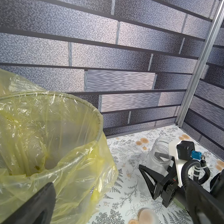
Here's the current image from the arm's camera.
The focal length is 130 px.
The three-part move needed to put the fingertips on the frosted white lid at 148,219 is 3 in to the right, 13 in down and 6 in forward.
